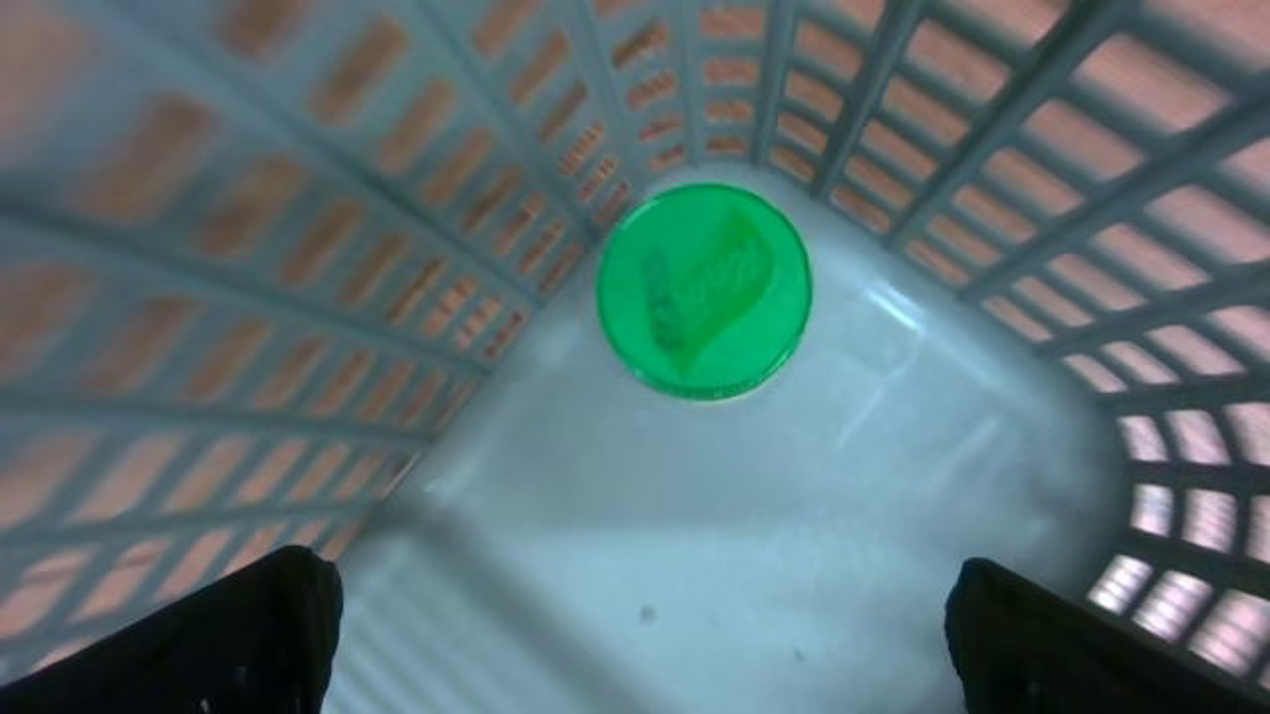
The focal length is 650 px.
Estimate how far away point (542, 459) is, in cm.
27.9
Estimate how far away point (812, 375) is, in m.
0.269
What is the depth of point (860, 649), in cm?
25.3
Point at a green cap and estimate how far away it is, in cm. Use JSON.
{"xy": [703, 294], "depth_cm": 19.6}
